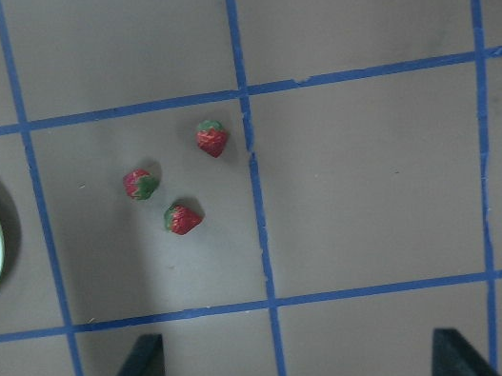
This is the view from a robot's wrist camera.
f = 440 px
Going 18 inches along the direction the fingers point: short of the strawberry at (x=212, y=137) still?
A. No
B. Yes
A

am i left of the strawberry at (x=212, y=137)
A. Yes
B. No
B

